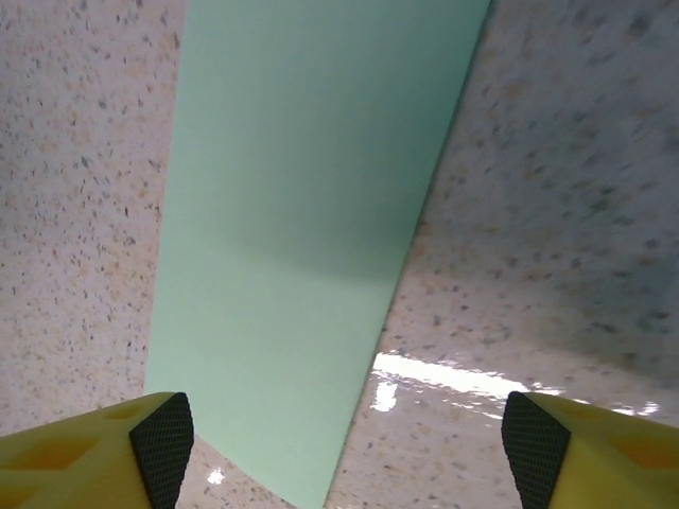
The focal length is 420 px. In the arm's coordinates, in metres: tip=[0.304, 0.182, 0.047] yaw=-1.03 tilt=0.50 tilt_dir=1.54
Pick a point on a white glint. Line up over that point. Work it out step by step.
White glint: at (385, 392)
Spot straight below the gripper: (399, 347)
Gap right in the image ~ -0.004 m
Gap up in the image ~ -0.017 m
Image right, in the arm's axes = (cos(yaw), sin(yaw)) = (cos(-1.03), sin(-1.03)) = (0.515, -0.857)
Image up, in the arm's axes = (-sin(yaw), cos(yaw)) = (0.857, 0.515)
Move = gap right * image right + gap up * image up = -0.004 * (0.515, -0.857) + (-0.017) * (0.857, 0.515) = (-0.017, -0.005) m
Goal = tip + move = (0.304, 0.182) + (-0.017, -0.005) = (0.287, 0.177) m
Distance to move = sqrt((-0.017)**2 + (-0.005)**2) = 0.018 m
Lined up before moving (within 0.02 m)? 0.018 < 0.02, so yes
